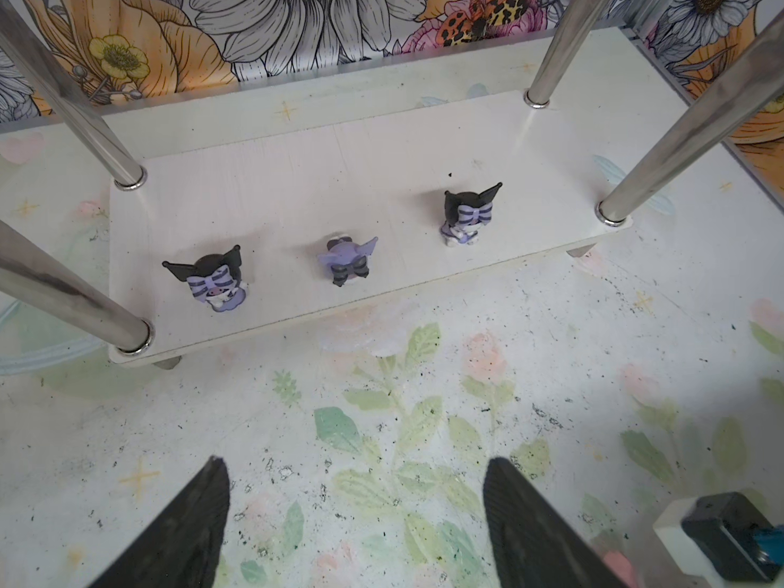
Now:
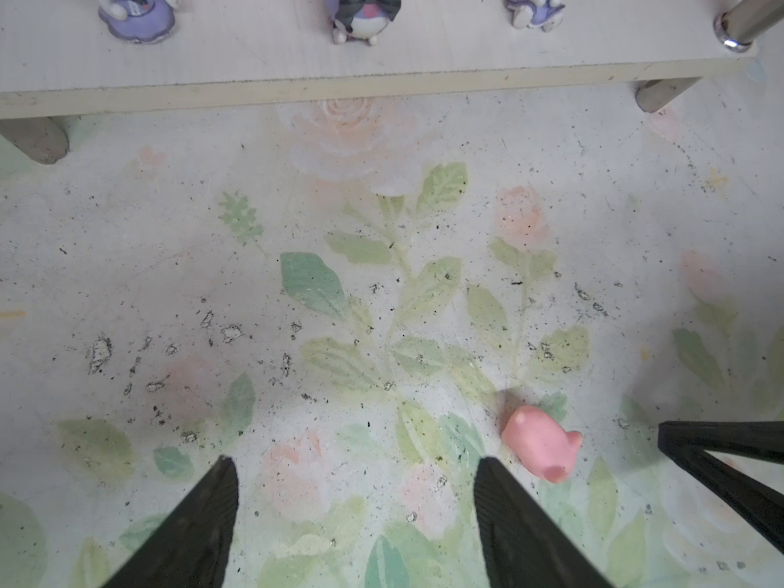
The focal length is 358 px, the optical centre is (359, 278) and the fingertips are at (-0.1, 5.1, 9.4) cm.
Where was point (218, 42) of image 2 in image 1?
[269, 298]
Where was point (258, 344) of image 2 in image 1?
[303, 478]
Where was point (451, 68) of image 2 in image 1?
[409, 284]
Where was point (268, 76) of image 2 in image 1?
[298, 313]
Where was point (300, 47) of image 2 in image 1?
[315, 291]
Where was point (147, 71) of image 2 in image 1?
[232, 325]
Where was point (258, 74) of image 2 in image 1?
[292, 314]
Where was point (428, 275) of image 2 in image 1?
[418, 412]
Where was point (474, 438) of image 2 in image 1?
[465, 539]
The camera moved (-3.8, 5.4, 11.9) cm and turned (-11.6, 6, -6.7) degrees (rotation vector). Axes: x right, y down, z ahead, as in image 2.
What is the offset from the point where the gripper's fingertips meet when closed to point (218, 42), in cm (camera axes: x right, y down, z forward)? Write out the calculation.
Match in image 1: (269, 298)
Lens distortion: small, but non-square pixels can throw off triangulation
Estimated depth: about 17.9 cm
Right of the camera: about -7.0 cm
Down from the camera: about -11.0 cm
Offset = (right, down, depth) - fingertips = (-7.0, -11.0, 17.9) - (-0.1, 5.1, 9.4) = (-6.9, -16.1, 8.5) cm
Between the fingers? no
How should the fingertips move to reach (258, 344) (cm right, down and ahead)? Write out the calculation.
Match in image 1: (303, 478)
Lens distortion: small, but non-square pixels can throw off triangulation
Estimated depth: about 21.4 cm
Right of the camera: about -6.1 cm
Down from the camera: about 3.7 cm
Offset = (right, down, depth) - fingertips = (-6.1, 3.7, 21.4) - (-0.1, 5.1, 9.4) = (-6.0, -1.4, 12.0) cm
Between the fingers? no
